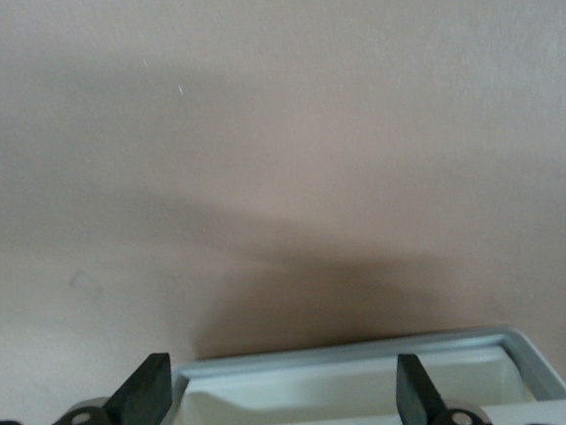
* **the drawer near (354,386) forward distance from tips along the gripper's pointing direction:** 0.130 m
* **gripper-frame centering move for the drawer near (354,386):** right by 0.047 m and down by 0.071 m
